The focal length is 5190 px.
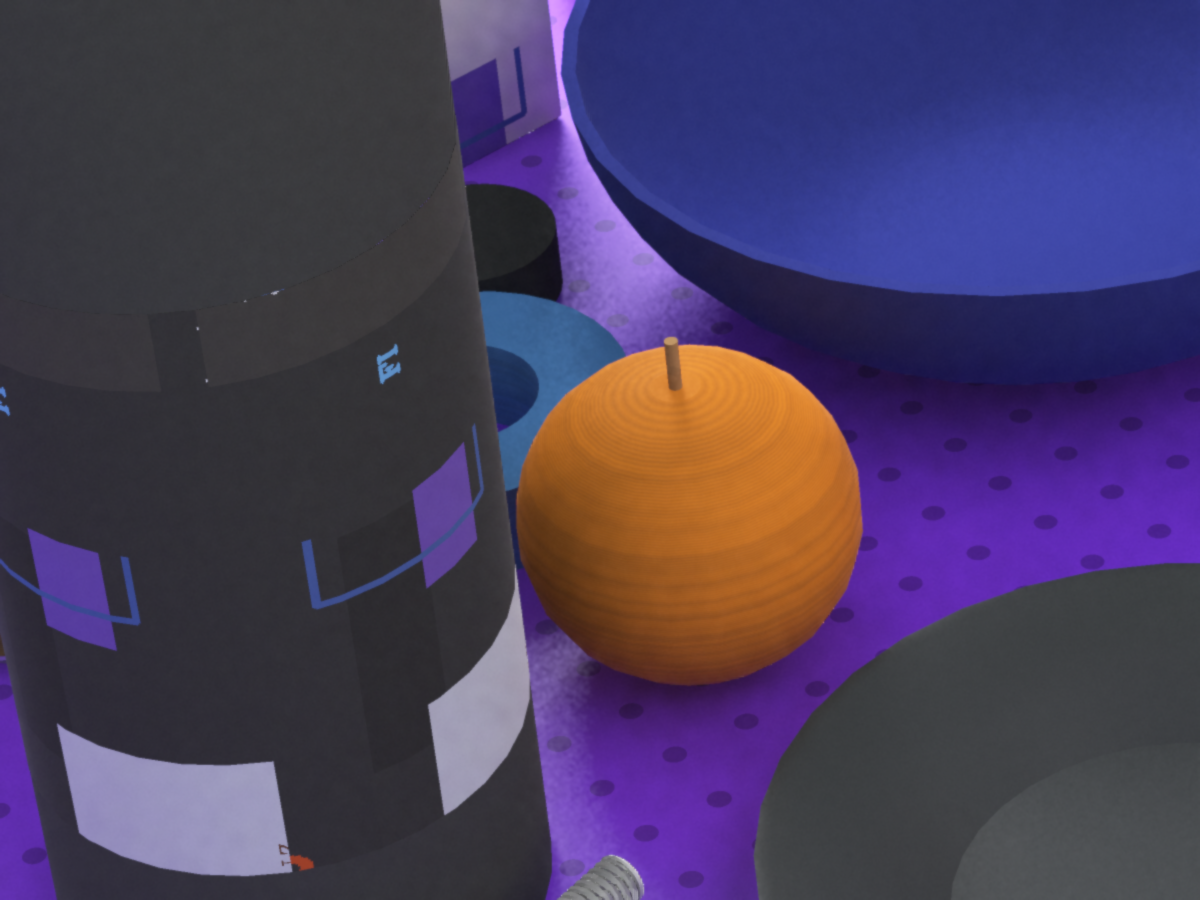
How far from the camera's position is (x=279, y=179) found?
2.580 ft

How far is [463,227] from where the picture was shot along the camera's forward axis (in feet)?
2.731

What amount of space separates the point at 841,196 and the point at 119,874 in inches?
10.47

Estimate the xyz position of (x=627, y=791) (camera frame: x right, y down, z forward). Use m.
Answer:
(0.005, 0.061, 0.934)

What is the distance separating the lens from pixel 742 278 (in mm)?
980

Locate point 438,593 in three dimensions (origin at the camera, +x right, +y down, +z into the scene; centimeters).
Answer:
(-2.6, 2.3, 84.8)

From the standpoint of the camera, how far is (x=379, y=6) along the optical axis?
2.580 feet

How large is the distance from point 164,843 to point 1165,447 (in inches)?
9.30

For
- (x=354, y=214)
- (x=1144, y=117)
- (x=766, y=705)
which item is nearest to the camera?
(x=354, y=214)

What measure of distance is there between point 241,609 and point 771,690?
152mm

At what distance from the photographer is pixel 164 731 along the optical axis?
2.781 ft

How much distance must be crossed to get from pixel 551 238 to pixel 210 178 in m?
0.274

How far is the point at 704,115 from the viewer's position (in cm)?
107.4

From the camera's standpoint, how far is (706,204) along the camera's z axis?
1055 millimetres

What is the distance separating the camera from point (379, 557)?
83.4cm

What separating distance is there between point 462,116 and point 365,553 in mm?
275

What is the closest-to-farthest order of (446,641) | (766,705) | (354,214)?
1. (354,214)
2. (446,641)
3. (766,705)

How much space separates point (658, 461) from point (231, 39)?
17.6 centimetres

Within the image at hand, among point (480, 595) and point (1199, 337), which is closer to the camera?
point (480, 595)

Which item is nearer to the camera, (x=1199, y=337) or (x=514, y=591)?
(x=514, y=591)

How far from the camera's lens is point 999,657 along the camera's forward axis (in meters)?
0.931

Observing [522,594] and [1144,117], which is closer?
[522,594]

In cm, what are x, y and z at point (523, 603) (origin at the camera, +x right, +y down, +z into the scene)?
(-1.4, 2.9, 98.0)
